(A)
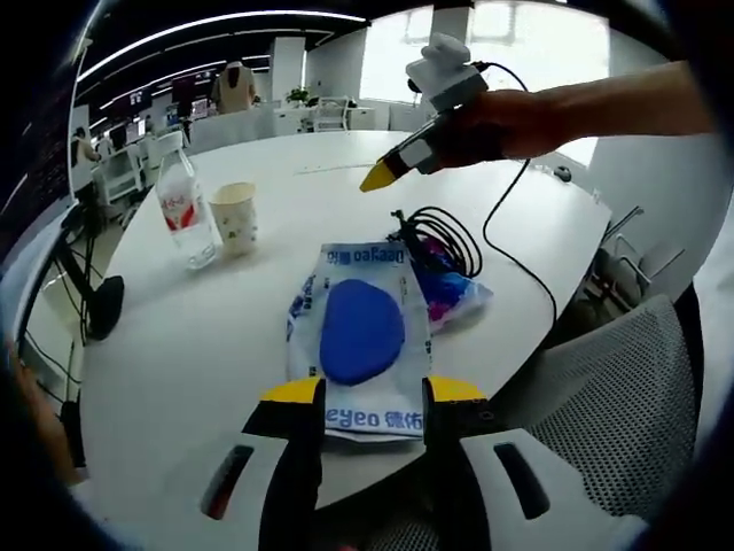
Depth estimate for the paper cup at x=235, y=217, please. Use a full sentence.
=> Measured from the camera, the paper cup at x=235, y=217 is 242 mm away.
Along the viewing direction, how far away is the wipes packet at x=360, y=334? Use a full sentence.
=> From where the picture was taken, the wipes packet at x=360, y=334 is about 205 mm away.
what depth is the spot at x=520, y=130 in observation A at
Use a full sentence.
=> The range from the camera to the spot at x=520, y=130 in observation A is 165 mm.
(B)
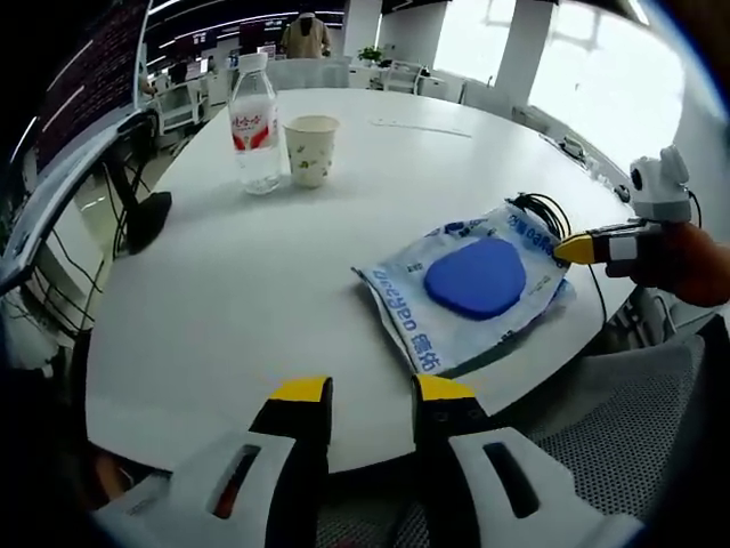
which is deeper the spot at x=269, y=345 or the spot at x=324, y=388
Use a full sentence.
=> Comparing how far the spot at x=269, y=345 and the spot at x=324, y=388 are from the camera, the farther is the spot at x=269, y=345.
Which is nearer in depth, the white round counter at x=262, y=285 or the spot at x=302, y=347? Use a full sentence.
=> Comparing how far the white round counter at x=262, y=285 and the spot at x=302, y=347 are from the camera, the nearer is the spot at x=302, y=347.
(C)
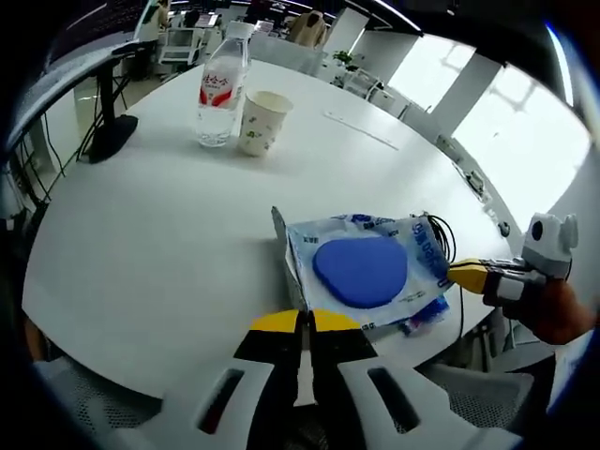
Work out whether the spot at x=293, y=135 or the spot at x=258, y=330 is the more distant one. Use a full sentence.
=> In this photo, of the spot at x=293, y=135 and the spot at x=258, y=330, the more distant one is the spot at x=293, y=135.
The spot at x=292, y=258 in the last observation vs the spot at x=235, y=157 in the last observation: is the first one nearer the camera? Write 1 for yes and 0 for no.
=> 1
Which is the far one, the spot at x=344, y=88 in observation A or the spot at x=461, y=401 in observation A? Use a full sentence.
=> Between the spot at x=344, y=88 in observation A and the spot at x=461, y=401 in observation A, the object deeper in the scene is the spot at x=344, y=88 in observation A.
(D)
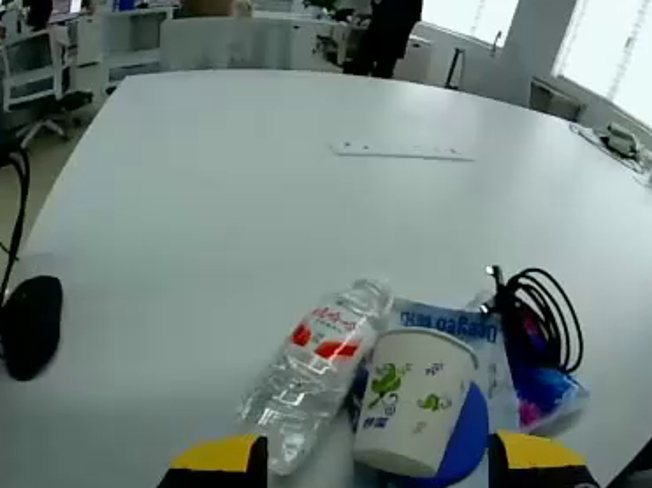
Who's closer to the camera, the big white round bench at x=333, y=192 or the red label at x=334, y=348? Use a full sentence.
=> Of the big white round bench at x=333, y=192 and the red label at x=334, y=348, nearest the camera position is the red label.
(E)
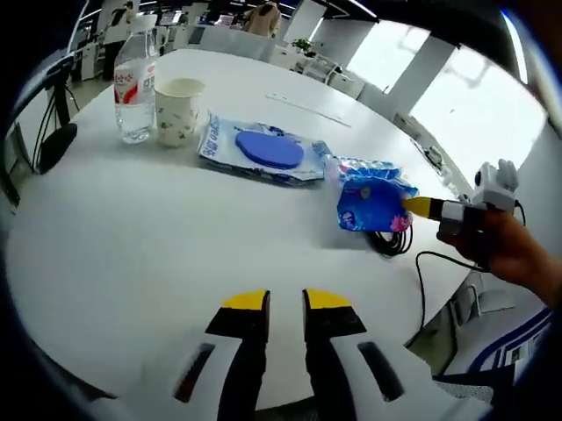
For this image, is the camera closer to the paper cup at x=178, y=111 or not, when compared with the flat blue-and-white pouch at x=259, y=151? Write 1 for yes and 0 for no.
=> 1
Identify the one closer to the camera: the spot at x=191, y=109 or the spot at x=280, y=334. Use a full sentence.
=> Between the spot at x=191, y=109 and the spot at x=280, y=334, the one closer to the camera is the spot at x=280, y=334.
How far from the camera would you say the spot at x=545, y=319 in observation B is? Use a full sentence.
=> From where the picture was taken, the spot at x=545, y=319 in observation B is about 204 mm away.
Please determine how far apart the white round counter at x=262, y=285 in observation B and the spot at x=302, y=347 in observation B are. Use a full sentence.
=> The distance of the white round counter at x=262, y=285 in observation B from the spot at x=302, y=347 in observation B is about 65 mm.
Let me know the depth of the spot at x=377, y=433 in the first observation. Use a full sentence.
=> The spot at x=377, y=433 in the first observation appears at a camera distance of 137 mm.
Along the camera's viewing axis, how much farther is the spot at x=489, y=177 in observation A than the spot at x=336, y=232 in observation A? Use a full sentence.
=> With the spot at x=336, y=232 in observation A set to zero depth, the spot at x=489, y=177 in observation A sits at 359 mm.
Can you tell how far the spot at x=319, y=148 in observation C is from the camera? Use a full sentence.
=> The camera is separated from the spot at x=319, y=148 in observation C by 346 mm.
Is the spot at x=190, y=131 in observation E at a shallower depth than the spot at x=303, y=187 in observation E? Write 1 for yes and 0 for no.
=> 1
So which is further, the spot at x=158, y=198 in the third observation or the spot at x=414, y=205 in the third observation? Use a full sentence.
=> Depth comparison of the spot at x=158, y=198 in the third observation and the spot at x=414, y=205 in the third observation: the farther is the spot at x=414, y=205 in the third observation.
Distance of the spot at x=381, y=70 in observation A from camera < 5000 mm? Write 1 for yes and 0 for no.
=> 1
